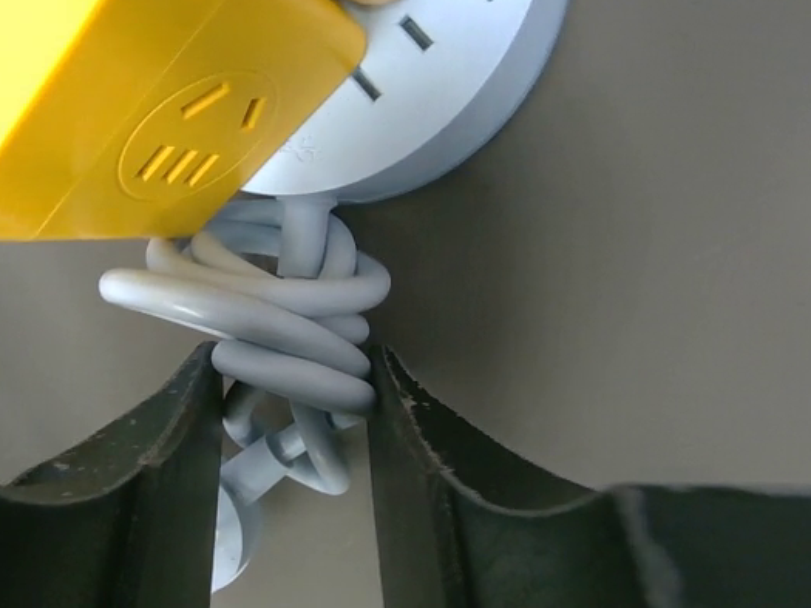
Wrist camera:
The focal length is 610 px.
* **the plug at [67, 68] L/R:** left
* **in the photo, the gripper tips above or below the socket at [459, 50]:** below
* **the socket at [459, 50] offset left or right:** 3.1 centimeters to the right
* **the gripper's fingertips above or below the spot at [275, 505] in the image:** above
